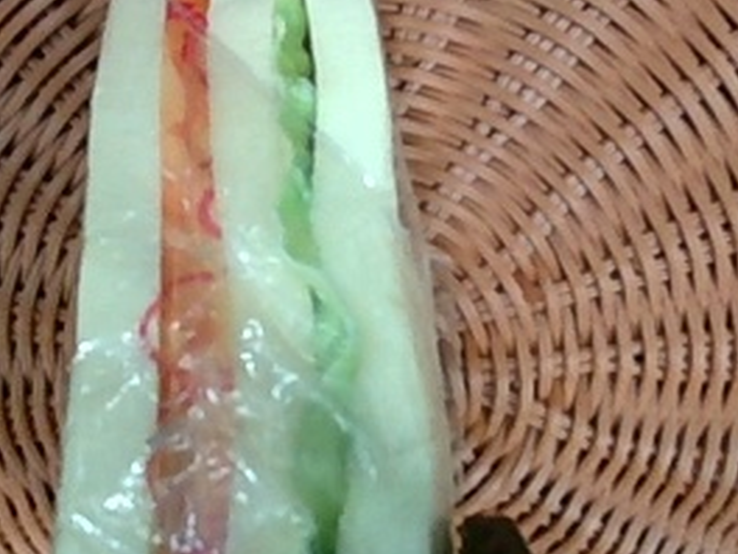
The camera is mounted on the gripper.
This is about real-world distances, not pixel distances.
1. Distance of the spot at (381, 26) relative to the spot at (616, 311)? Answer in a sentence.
I'd say 7.6 cm.
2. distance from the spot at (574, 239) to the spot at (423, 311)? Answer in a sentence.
I'd say 6.4 cm.
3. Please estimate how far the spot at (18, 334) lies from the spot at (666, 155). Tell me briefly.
Around 13.9 cm, point to point.
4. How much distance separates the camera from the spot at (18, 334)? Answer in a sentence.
That's 22.9 cm.
